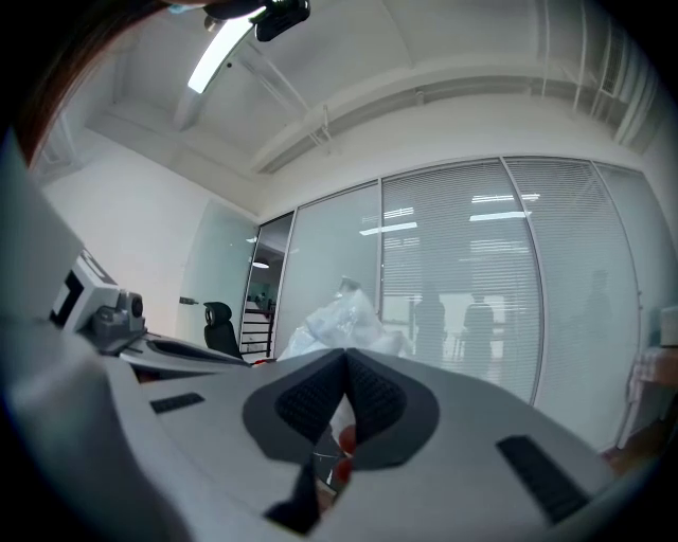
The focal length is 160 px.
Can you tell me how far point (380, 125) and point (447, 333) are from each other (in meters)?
2.399

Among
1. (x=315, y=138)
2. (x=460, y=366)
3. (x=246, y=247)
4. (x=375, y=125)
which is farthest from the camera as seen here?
(x=246, y=247)

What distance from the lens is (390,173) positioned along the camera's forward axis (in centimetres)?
134.0

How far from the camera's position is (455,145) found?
1.078 meters

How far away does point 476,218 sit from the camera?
896 mm

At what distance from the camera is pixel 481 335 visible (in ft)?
2.388

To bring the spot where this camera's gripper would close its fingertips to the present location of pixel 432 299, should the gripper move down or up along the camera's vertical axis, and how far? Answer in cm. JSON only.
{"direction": "down", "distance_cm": 15.0}

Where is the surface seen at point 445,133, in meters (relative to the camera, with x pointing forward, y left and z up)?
(1.150, -1.040, 1.353)

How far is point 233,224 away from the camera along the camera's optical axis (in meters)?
2.079

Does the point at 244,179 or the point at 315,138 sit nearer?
the point at 315,138

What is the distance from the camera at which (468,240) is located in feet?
2.950

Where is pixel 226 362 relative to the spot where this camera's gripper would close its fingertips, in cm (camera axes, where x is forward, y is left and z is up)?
(0.6, 9.8, -3.3)

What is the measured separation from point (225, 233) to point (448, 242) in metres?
2.624

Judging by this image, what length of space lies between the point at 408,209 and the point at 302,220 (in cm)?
120.8

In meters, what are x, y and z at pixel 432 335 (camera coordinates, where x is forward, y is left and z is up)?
(0.886, -0.572, -0.426)

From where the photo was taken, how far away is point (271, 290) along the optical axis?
241.8cm

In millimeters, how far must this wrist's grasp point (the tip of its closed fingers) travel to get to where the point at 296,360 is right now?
32

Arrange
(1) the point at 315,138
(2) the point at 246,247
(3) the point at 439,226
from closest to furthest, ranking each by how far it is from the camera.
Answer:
(3) the point at 439,226
(1) the point at 315,138
(2) the point at 246,247

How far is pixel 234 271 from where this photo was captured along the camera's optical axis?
2.079m

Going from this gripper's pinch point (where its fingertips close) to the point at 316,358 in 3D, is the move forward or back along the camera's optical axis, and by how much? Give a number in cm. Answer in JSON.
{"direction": "back", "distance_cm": 2.1}

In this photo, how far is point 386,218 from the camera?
1.283 metres

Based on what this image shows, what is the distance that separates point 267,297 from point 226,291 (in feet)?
2.211

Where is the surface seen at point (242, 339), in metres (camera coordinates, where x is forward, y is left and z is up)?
(2.123, 1.558, -1.114)

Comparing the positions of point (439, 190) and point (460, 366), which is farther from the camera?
point (439, 190)

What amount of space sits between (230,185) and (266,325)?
248.1 centimetres

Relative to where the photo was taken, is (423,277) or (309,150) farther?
(309,150)

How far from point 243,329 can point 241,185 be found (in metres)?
2.390
